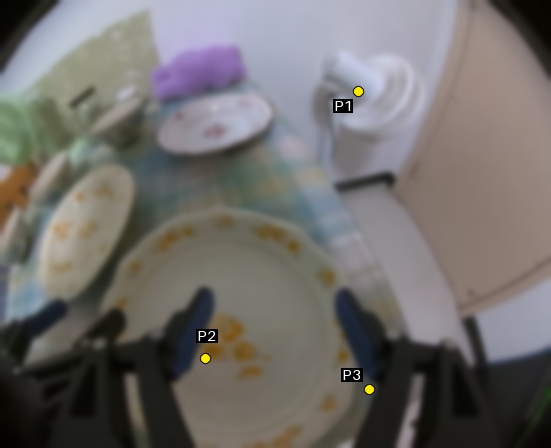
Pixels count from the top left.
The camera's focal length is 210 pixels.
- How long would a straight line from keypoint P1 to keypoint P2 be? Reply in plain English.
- Straight-line distance, keypoint P1 to keypoint P2: 23.2 inches.
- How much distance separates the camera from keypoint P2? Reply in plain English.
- Looking through the camera, keypoint P2 is about 5.9 inches away.
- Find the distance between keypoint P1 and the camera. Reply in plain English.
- Keypoint P1 has a depth from the camera of 16.0 inches.
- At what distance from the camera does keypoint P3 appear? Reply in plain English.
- The camera is separated from keypoint P3 by 5.1 inches.
